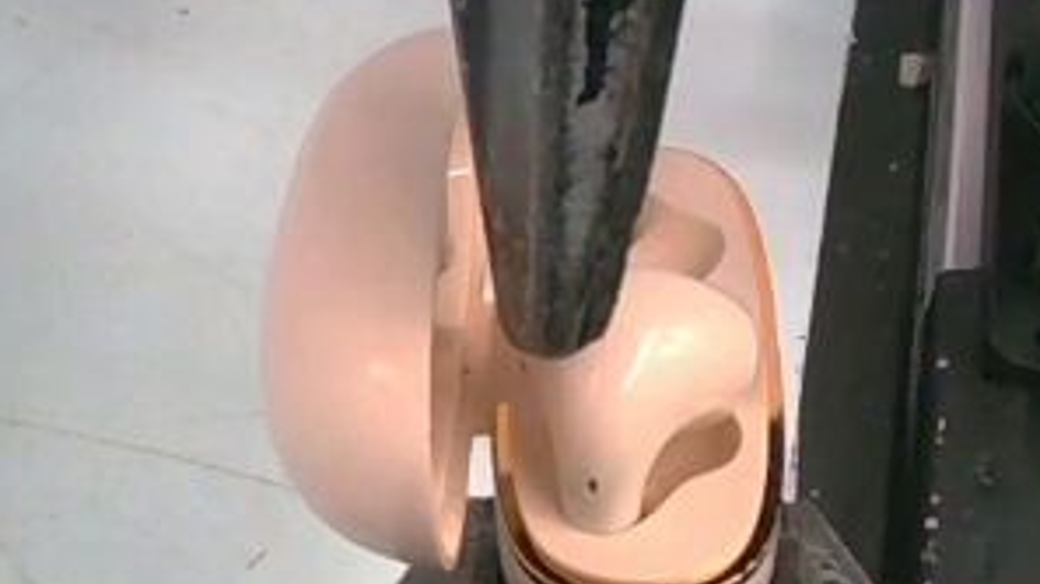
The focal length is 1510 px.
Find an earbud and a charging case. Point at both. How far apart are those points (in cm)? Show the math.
Earbud: pixel (660, 379), depth ~ 11.4 cm
Charging case: pixel (639, 540), depth ~ 11.2 cm
Offset in the image plane ~ 1.2 cm
Depth offset = 11.4 - 11.2 = 0.2 cm
Total distance = sqrt(offset in the image plane**2 + depth offset**2) = sqrt(1.2**2 + 0.2**2) = 1.2 cm
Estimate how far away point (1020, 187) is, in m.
0.414
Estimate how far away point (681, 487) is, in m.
0.115
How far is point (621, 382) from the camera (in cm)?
11.0
